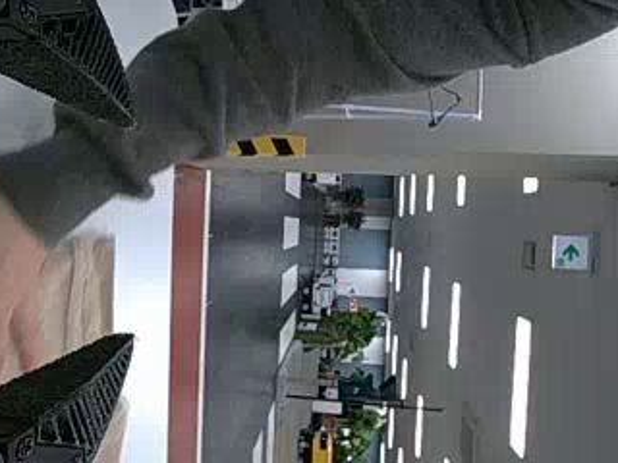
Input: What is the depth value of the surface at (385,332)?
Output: 850 centimeters.
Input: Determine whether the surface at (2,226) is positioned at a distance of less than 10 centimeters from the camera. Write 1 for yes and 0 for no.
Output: 0
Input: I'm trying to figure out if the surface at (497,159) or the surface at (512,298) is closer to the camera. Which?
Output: The surface at (497,159).
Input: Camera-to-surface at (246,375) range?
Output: 447 centimeters.
